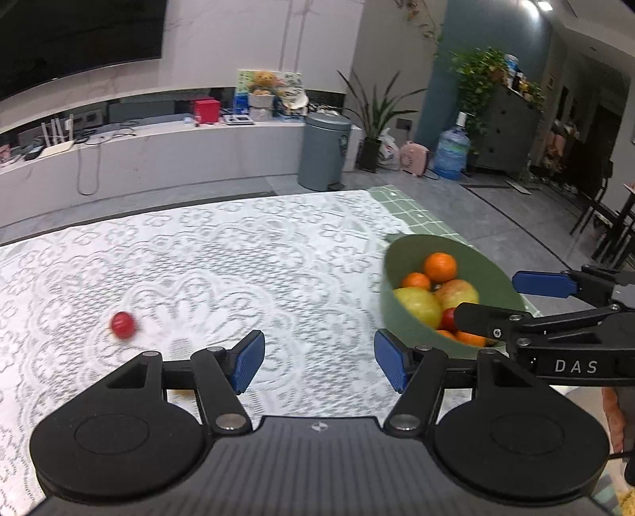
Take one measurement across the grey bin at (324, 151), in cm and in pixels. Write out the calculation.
True size ≈ 25.0 cm
Edges: (301, 147), (347, 154)
Apparent size = √((347 - 301)² + (154 - 147)²) = 47 px
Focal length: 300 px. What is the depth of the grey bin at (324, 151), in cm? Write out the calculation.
Depth = focal length × true size / apparent size = 300 × 25.0 / 47 = 159.6 cm
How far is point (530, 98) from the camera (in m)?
2.196
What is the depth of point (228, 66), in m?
1.349
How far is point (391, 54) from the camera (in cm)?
168.4
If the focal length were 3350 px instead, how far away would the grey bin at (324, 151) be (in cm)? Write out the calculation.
Depth = focal length × true size / apparent size = 3350 × 25.0 / 47 = 1781.9 cm
